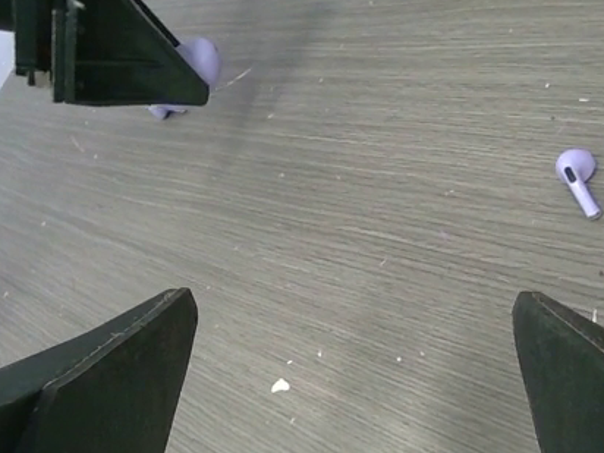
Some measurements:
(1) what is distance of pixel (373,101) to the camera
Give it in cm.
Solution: 34.1cm
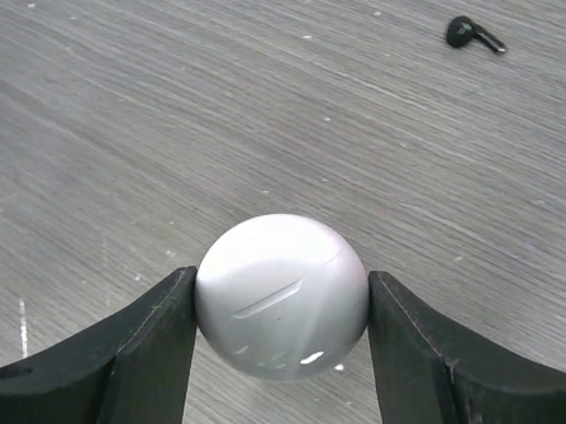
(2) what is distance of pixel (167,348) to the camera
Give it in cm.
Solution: 11.2cm
